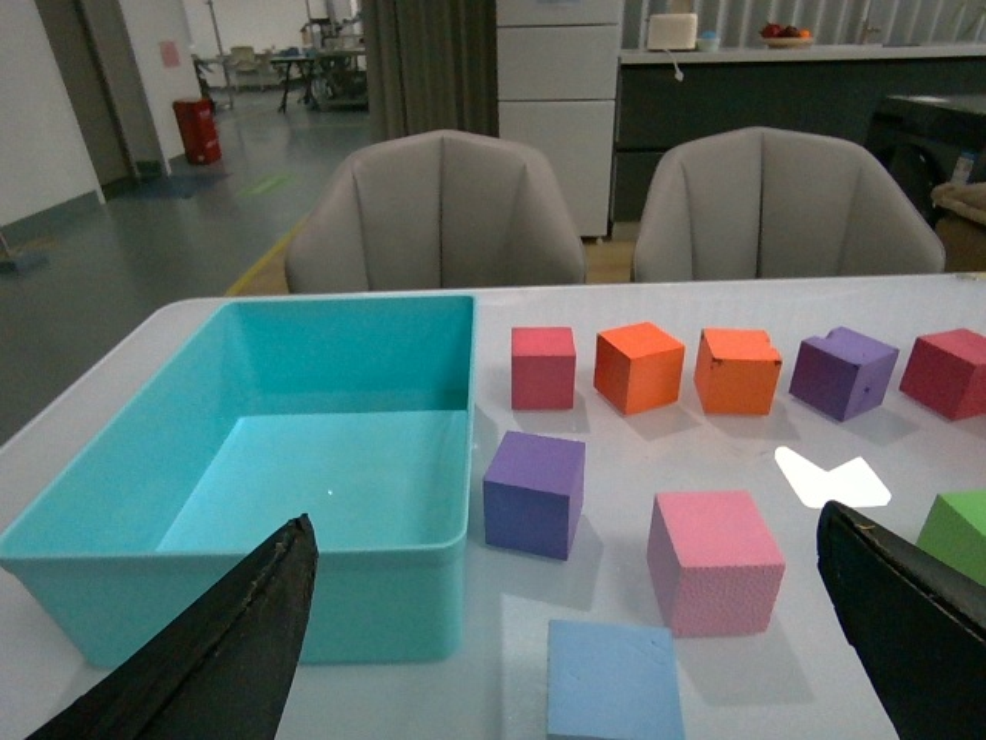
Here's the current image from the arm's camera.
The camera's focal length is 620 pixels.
Specify the displacement of the fingertips to the blue block at (610, 671), resolved along the gripper's left-right, up-down and forward-back axes. In centimetres, please. Positive means left and up and forward. -> (-4.6, -19.0, +10.0)
